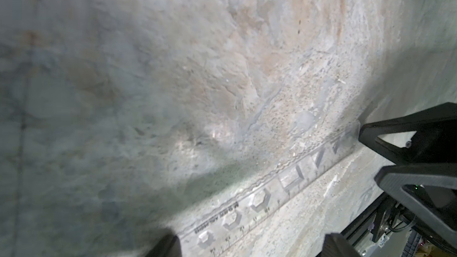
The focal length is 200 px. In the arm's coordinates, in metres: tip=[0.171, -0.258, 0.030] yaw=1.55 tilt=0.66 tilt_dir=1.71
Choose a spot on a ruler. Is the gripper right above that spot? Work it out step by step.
Ruler: pixel (214, 234)
Where the gripper would land: (225, 212)
Error right in the picture ~ -0.008 m
Error up in the picture ~ -0.010 m
Picture right, in the arm's axes = (cos(yaw), sin(yaw)) = (cos(1.55), sin(1.55)) = (0.021, 1.000)
Picture up, in the arm's axes = (-sin(yaw), cos(yaw)) = (-1.000, 0.021)
Move = error right * picture right + error up * picture up = -0.008 * (0.021, 1.000) + (-0.010) * (-1.000, 0.021) = (0.010, -0.008) m
New position = tip + move = (0.171, -0.258) + (0.010, -0.008) = (0.181, -0.266) m
Distance to move = sqrt(0.010**2 + (-0.008)**2) = 0.013 m
Lined up (within 0.02 m)? 0.013 < 0.02, so yes
